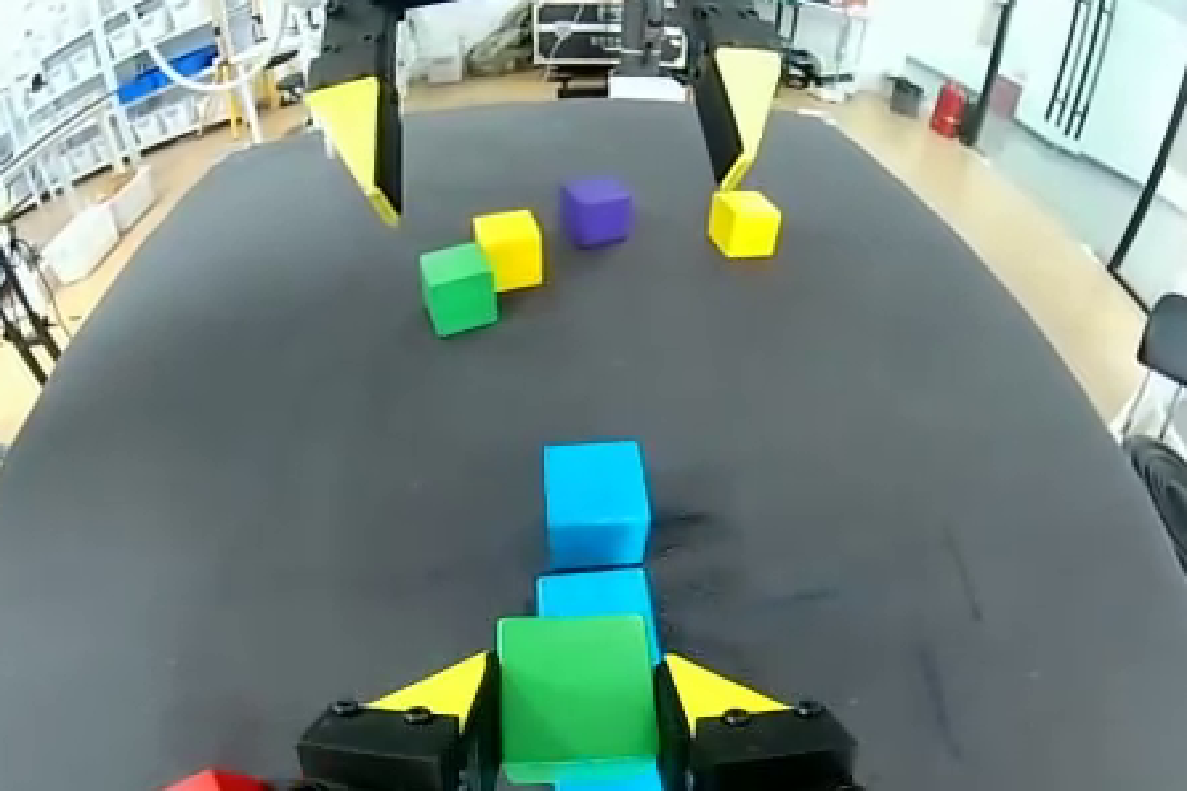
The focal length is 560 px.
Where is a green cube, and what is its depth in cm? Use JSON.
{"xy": [577, 718], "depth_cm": 9.4}
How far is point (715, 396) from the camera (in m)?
0.236
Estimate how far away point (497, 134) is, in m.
0.425
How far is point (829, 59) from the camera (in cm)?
328.7
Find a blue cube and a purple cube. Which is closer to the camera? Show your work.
Blue cube: pixel (596, 479), depth ≈ 17.1 cm
Purple cube: pixel (596, 200), depth ≈ 28.7 cm
Compare the depths: 17.1 < 28.7
Closer: blue cube
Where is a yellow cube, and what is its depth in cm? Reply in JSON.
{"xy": [508, 237], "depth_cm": 25.9}
